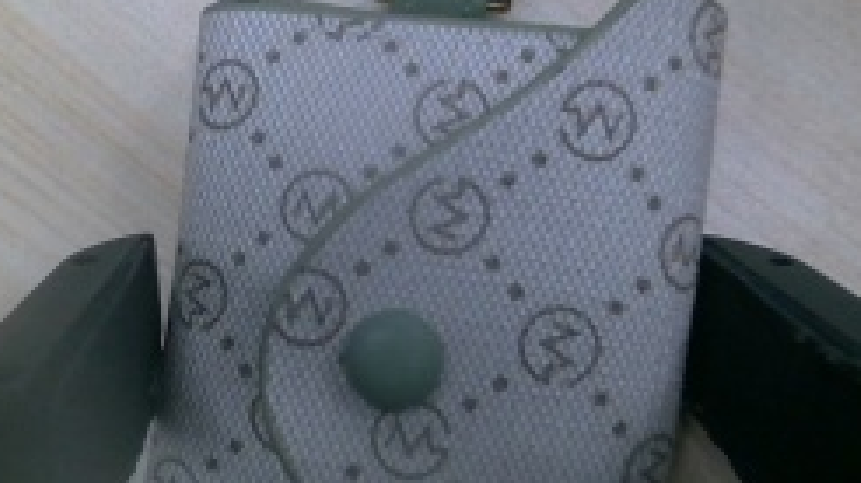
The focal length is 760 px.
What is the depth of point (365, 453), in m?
0.081
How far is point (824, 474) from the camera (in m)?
0.068
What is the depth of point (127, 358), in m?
0.081
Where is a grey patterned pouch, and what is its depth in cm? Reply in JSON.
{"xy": [449, 166], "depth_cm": 8.1}
